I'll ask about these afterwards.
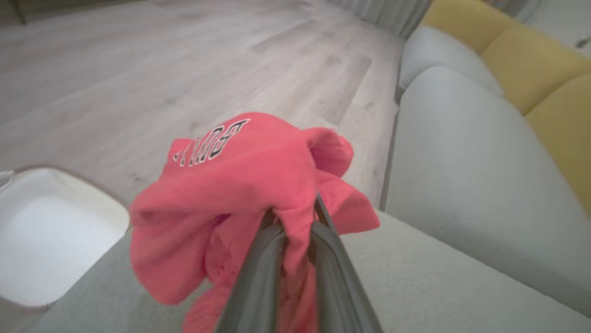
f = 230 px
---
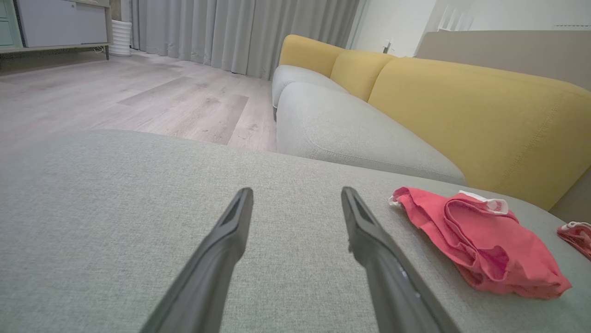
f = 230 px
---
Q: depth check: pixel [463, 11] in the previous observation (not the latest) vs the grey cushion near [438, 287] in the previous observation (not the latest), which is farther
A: pixel [463, 11] in the previous observation (not the latest)
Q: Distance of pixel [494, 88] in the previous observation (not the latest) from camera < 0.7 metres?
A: no
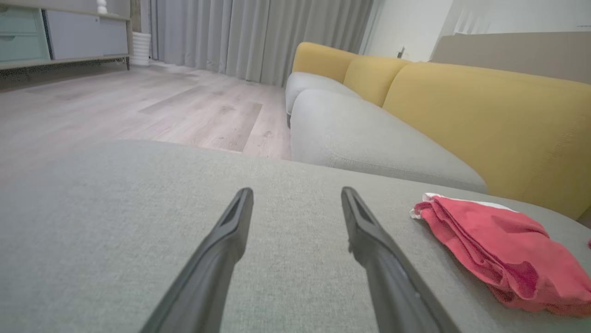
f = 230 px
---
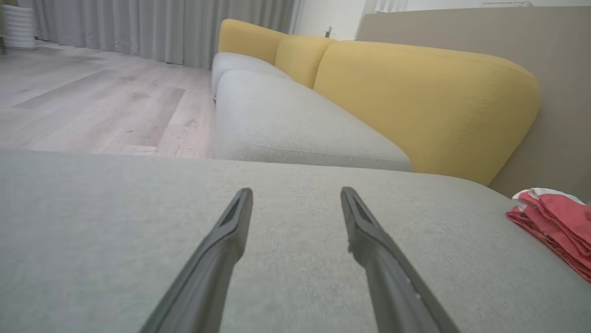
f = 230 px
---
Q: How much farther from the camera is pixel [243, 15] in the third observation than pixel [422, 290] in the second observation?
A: 2.949 metres
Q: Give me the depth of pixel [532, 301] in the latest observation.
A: 0.213 metres
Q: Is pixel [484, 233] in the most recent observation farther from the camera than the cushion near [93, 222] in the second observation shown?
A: yes
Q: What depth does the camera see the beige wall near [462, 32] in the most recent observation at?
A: 0.924 metres
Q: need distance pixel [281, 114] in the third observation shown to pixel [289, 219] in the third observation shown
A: 1.919 metres
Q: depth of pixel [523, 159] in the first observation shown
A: 0.681 metres
